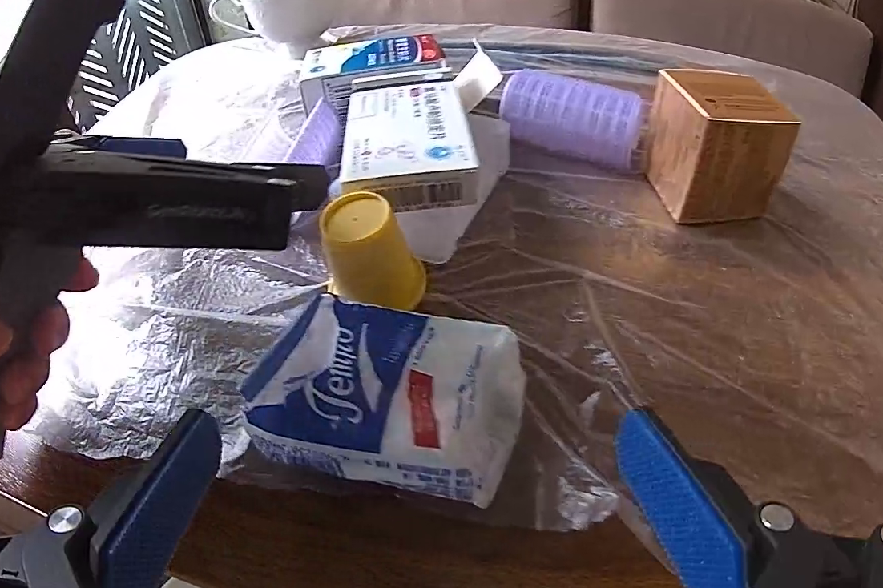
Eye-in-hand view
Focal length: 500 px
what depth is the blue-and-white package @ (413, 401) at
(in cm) 12.7cm.
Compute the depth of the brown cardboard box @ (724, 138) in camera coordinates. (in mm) 170mm.
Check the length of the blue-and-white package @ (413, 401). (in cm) 7.9cm.
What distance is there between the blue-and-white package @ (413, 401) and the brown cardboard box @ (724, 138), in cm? 16.1cm.
